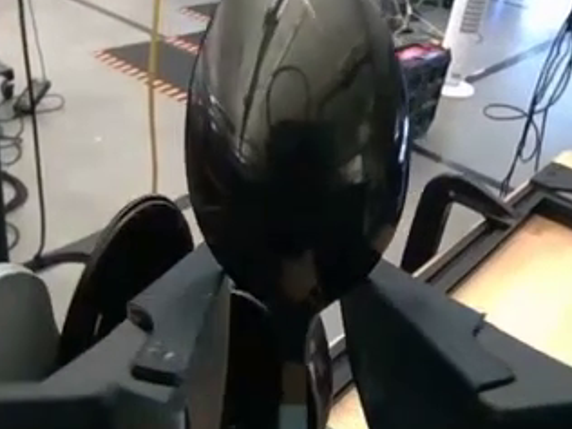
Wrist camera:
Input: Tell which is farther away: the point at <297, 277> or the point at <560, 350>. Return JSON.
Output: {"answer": "point at <560, 350>"}
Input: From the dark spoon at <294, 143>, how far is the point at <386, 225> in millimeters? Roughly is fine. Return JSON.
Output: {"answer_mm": 20}
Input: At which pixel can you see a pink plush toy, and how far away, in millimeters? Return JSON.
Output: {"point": null, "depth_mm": null}
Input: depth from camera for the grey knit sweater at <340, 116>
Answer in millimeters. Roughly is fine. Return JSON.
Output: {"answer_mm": null}
